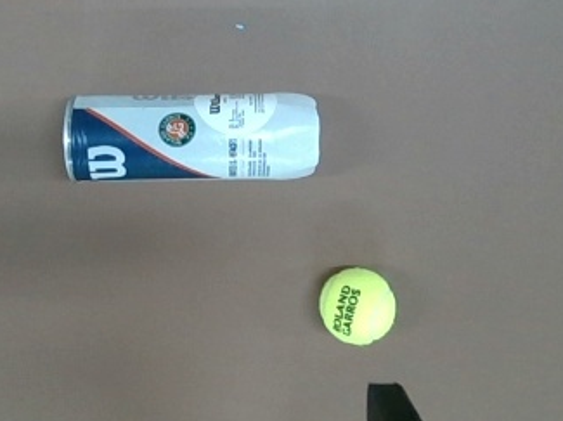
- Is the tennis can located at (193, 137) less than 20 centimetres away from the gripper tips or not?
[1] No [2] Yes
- 1
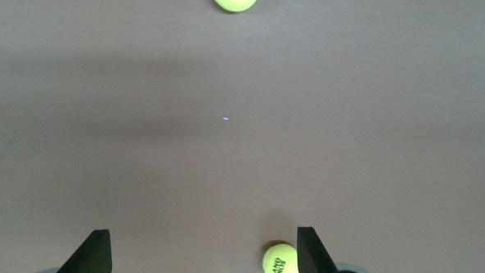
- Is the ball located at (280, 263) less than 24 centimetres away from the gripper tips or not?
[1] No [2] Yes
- 1
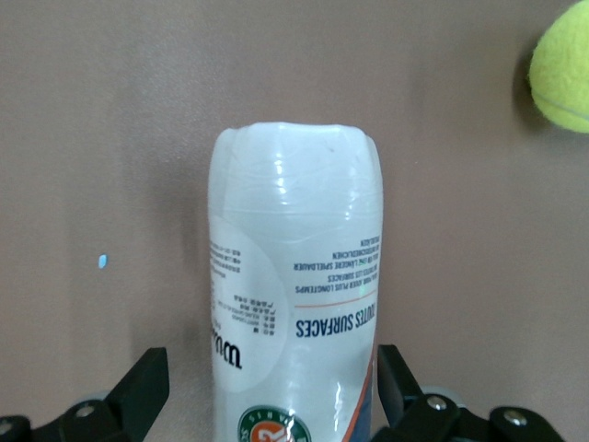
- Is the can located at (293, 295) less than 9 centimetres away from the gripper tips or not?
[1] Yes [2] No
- 1
